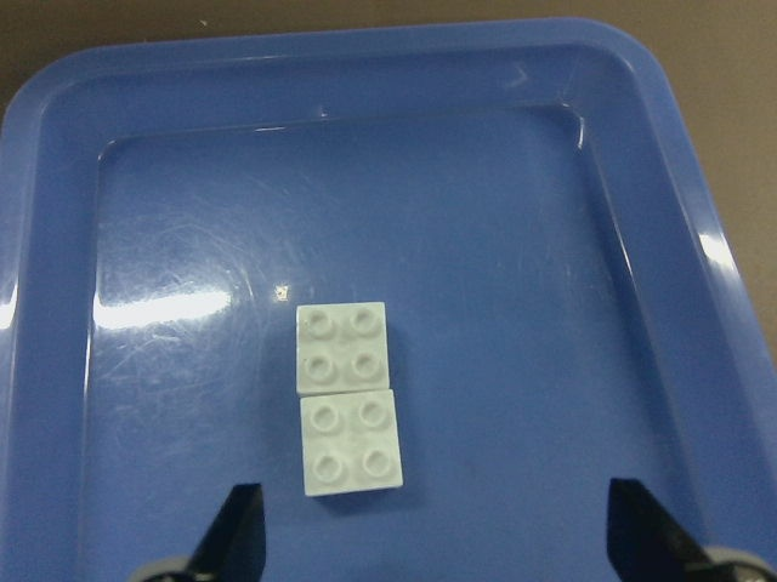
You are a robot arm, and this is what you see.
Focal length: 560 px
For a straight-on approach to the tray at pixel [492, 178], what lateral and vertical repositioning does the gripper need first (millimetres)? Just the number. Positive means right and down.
(+32, -97)

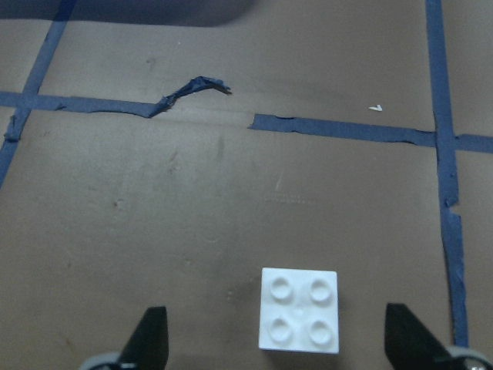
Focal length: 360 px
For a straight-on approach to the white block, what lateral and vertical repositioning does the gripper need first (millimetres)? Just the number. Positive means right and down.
(+9, -10)

